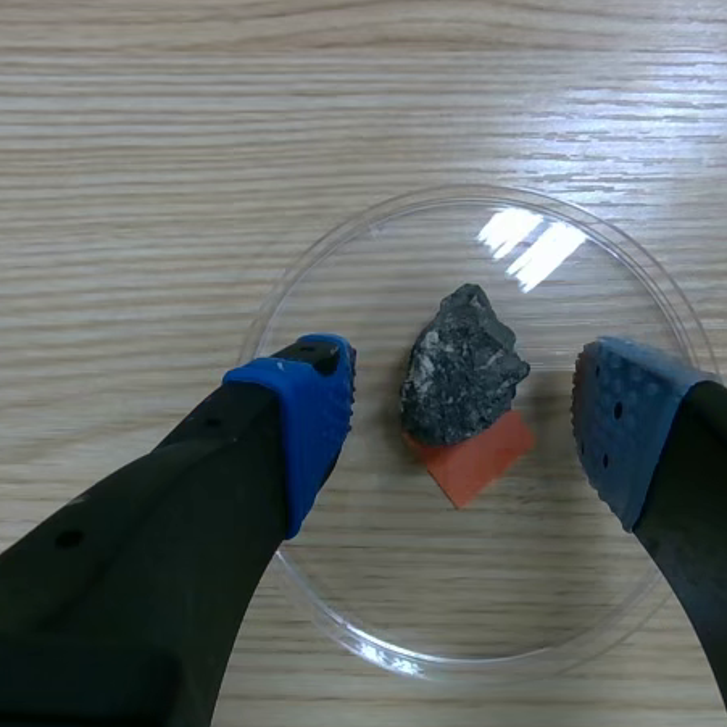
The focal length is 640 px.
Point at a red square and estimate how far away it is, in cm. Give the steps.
Position in the image: (473, 461)
Endpoints: (431, 474), (515, 411)
Apparent span = sqrt((515 - 431)^2 + (474 - 411)^2) = 105 px
Actual span ≈ 2.1 cm
Depth = focal length * actual span / apparent span = 640 * 2.1 / 105 = 12.8 cm
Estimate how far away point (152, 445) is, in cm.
12.6
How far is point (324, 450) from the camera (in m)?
0.129
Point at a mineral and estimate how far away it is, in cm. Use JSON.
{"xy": [465, 366], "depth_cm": 11.1}
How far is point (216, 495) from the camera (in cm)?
9.2
